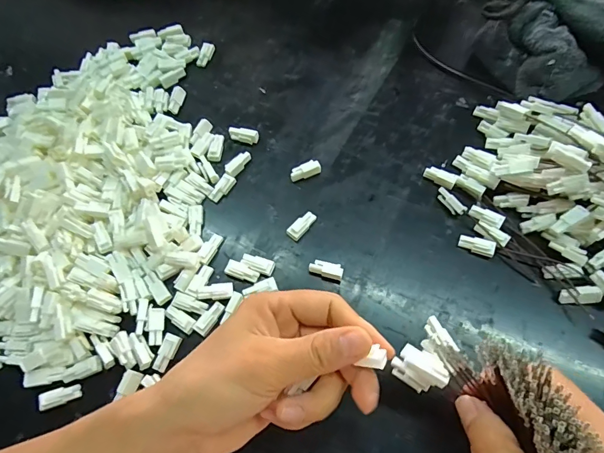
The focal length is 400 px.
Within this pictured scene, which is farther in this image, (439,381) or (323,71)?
(323,71)

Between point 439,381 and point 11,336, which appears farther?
point 11,336

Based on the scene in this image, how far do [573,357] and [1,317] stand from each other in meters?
0.40

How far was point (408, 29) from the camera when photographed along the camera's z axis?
1.340 feet

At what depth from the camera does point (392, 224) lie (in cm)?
31.7

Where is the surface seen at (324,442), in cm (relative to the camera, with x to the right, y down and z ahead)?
(1.4, 13.5, 25.3)

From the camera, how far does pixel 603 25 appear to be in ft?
1.05

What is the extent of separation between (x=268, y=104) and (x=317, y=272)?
0.563 ft

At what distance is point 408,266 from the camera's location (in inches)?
11.86

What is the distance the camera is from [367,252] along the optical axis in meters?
0.31

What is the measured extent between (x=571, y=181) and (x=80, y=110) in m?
0.40

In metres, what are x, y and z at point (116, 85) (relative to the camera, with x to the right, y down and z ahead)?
(-0.173, -0.132, 0.376)

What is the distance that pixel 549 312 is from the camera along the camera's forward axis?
0.28m

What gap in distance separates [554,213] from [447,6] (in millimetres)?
256

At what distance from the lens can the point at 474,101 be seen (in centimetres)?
36.3

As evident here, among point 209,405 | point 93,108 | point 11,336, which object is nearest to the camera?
point 209,405

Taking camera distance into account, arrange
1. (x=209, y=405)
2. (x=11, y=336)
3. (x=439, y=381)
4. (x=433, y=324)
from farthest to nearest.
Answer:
1. (x=11, y=336)
2. (x=433, y=324)
3. (x=439, y=381)
4. (x=209, y=405)

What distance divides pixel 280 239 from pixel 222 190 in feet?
0.21

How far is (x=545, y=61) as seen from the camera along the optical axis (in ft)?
1.07

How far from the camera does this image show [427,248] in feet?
1.01

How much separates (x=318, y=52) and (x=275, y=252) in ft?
0.71

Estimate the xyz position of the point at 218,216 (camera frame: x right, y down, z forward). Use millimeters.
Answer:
(-68, -8, 329)
